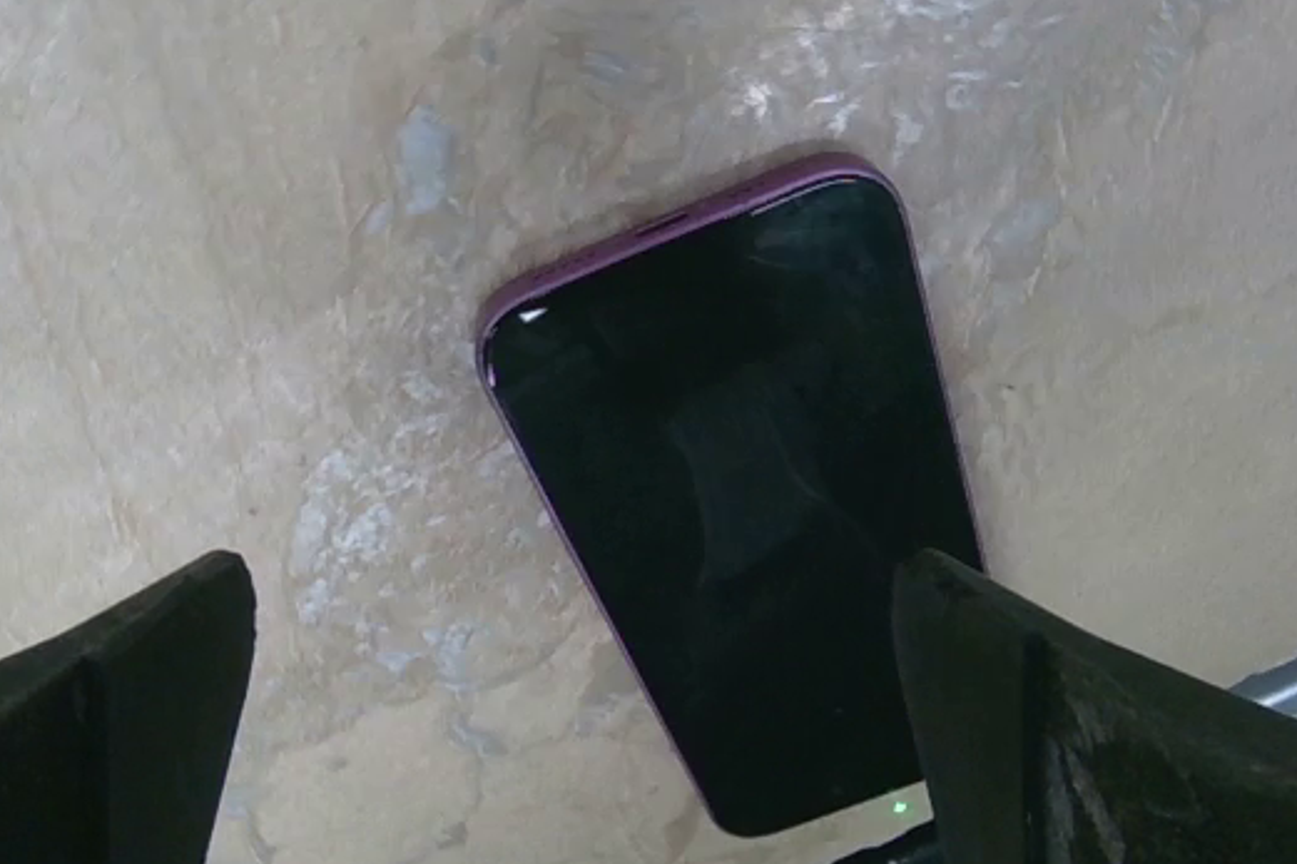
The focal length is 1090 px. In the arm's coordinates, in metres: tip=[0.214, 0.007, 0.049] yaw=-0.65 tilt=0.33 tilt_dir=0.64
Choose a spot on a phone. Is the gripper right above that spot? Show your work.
Phone: pixel (708, 362)
Spot straight below the gripper: (554, 435)
Gap right in the picture ≈ 0.025 m
Gap up in the picture ≈ 0.012 m
Picture right, in the arm's axes = (cos(yaw), sin(yaw)) = (cos(-0.65), sin(-0.65)) = (0.796, -0.605)
Picture up, in the arm's axes = (-sin(yaw), cos(yaw)) = (0.605, 0.796)
Move = gap right · picture right + gap up · picture up = 0.025 · (0.796, -0.605) + 0.012 · (0.605, 0.796) = (0.027, -0.006) m
New position = tip + move = (0.214, 0.007) + (0.027, -0.006) = (0.241, 0.001) m
Distance to move = √(0.027² + (-0.006)²) = 0.028 m
Lined up (within 0.02 m)? 0.028 ≥ 0.02, so no
